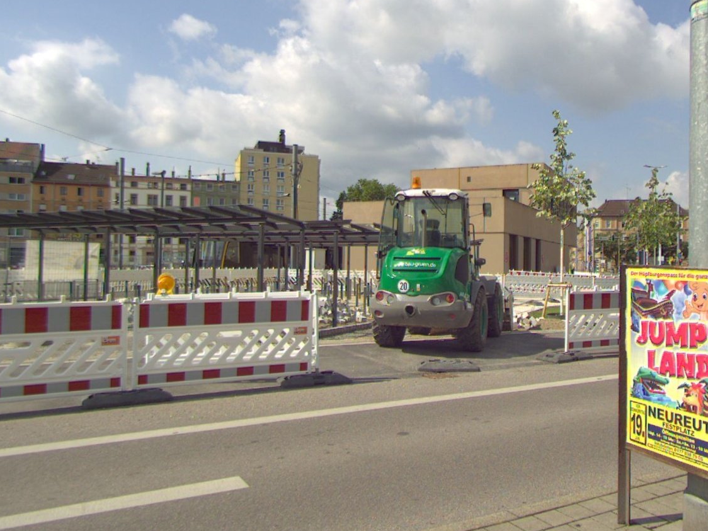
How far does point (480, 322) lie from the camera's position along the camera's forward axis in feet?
35.5

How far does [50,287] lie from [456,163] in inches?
1071

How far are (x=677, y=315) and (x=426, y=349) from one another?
25.1 ft

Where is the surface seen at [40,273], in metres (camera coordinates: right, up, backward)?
(-9.45, -0.22, -19.55)

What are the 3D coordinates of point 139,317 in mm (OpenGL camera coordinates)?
(-2337, -541, -7013)

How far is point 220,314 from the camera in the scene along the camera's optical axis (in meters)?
7.42

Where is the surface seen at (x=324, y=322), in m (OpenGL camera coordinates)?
(-0.70, -1.36, -15.58)

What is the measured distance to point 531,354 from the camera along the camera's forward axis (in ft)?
32.2

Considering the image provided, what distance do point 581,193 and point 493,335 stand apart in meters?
7.92

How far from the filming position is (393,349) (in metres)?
10.1

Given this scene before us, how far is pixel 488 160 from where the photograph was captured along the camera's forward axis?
39.4 m

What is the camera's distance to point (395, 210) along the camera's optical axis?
10.9m

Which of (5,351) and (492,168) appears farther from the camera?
(492,168)

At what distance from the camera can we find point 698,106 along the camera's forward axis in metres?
2.78

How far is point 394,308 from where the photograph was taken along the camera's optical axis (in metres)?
9.90

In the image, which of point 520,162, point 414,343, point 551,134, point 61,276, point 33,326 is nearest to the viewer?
point 33,326

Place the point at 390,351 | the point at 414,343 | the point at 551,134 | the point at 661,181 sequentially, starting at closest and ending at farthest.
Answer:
the point at 390,351
the point at 414,343
the point at 551,134
the point at 661,181

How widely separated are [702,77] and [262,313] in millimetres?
5737

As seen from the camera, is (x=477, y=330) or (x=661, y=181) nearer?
(x=477, y=330)

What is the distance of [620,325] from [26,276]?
1948cm

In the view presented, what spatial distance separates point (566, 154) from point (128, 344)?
1310 centimetres

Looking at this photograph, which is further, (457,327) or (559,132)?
(559,132)

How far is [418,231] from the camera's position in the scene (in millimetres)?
10358
